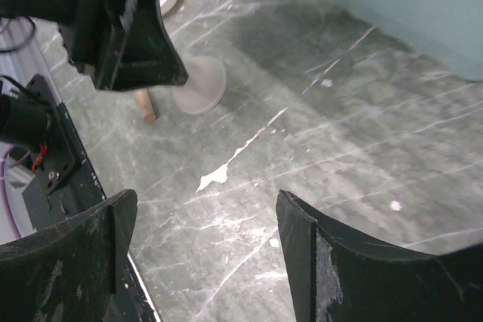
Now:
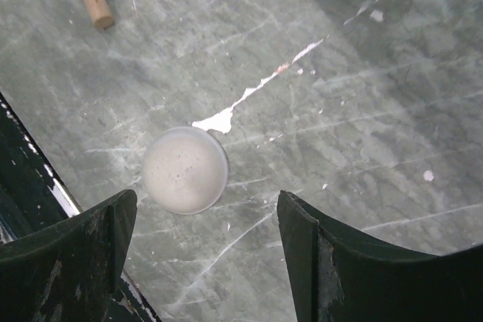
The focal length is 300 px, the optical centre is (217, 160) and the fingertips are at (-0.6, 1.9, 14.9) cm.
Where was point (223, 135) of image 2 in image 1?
[221, 184]
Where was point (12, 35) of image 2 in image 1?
[104, 134]
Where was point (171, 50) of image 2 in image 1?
[188, 130]
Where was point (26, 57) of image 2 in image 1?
[109, 146]
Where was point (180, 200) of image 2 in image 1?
[192, 237]
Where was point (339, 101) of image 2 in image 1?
[305, 149]
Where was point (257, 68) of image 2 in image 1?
[243, 133]
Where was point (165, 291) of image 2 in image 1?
[179, 318]
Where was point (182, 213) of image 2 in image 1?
[193, 248]
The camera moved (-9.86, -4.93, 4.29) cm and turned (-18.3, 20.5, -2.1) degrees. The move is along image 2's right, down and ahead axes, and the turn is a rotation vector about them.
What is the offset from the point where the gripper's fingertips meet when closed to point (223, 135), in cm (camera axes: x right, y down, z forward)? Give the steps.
Same point in image 1: (221, 184)
Lens distortion: small
Corrected for the turn = (221, 184) rotated by (18.3, -20.5, 2.1) degrees = (108, 82)
Parallax in x = 108 − 223 = -115 px
Pixels from centre = 108 − 217 = -109 px
Depth = (focal length × move right − pixels from centre × move ahead) / parallax = (300 × (-9.86) − (-109) × 4.29) / (-115) = (-2958 − (-467.61)) / (-115) = -2490.39 / (-115) = 21.7 cm
Right of the camera = (x − centre x) × depth / focal length = (223 − 217) × 21.7 / 300 = 0.4 cm
Down from the camera = (y − centre y) × depth / focal length = (135 − 160) × 21.7 / 300 = -1.8 cm
Offset = (right, down, depth) − fingertips = (0.4, -1.8, 21.7) − (-0.6, 1.9, 14.9) = (1.0, -3.7, 6.8) cm
Is that point where the fingertips would close? no
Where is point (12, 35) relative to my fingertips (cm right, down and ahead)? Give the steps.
Same point in image 1: (104, 134)
Lens distortion: small
Corrected for the turn = (104, 134) rotated by (18.3, -20.5, 2.1) degrees = (-64, 0)
Parallax in x = -64 − 12 = -76 px
Pixels from centre = -64 − 217 = -281 px
Depth = (focal length × move right − pixels from centre × move ahead) / parallax = (300 × (-9.86) − (-281) × 4.29) / (-76) = (-2958 − (-1205.49)) / (-76) = -1752.51 / (-76) = 23.1 cm
Right of the camera ≈ -16.1 cm
Down from the camera ≈ -9.7 cm
Offset = (right, down, depth) − fingertips = (-16.1, -9.7, 23.1) − (-0.6, 1.9, 14.9) = (-15.5, -11.6, 8.2) cm
Is that point where the fingertips would close? no
